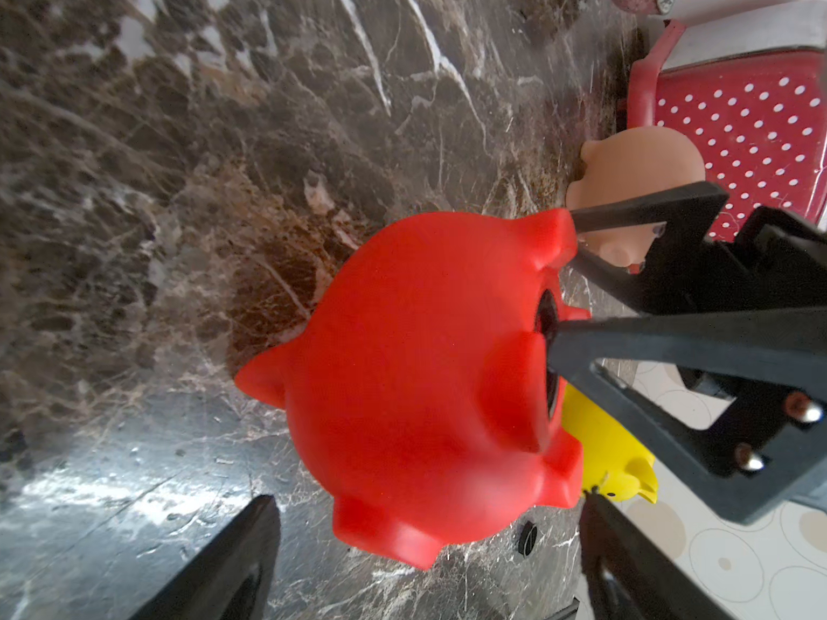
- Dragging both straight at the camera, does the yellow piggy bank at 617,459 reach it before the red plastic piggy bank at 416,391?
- No.
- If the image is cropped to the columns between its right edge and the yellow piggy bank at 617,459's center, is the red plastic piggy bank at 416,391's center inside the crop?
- No.
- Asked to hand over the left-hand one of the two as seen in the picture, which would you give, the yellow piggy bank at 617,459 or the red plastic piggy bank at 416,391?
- The red plastic piggy bank.
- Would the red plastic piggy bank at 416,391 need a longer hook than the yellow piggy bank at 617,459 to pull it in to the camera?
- No.
